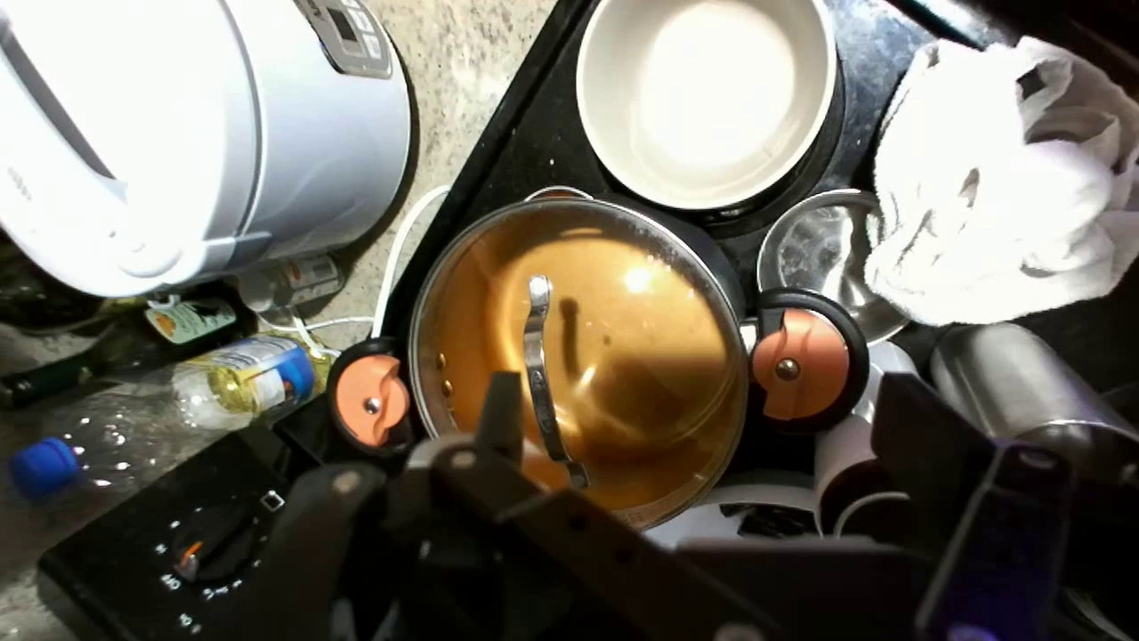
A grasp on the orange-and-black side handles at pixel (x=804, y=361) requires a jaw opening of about 2.5 inches.
